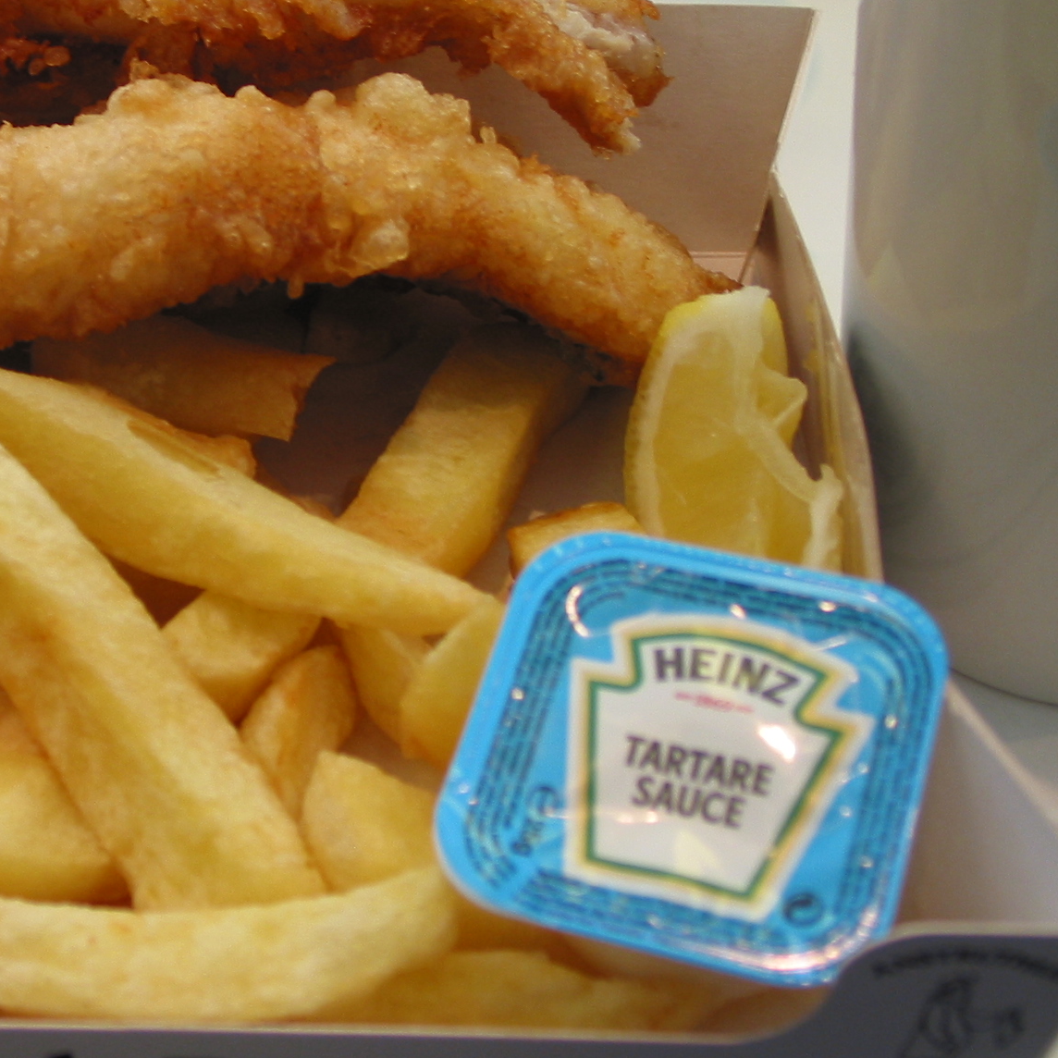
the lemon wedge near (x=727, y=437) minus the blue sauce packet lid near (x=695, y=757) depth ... 5.3 cm
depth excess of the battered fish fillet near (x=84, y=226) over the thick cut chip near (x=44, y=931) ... 5.0 cm
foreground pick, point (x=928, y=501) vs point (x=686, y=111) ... point (x=928, y=501)
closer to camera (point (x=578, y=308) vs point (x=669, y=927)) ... point (x=669, y=927)
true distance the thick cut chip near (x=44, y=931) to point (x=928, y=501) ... 13.6 cm
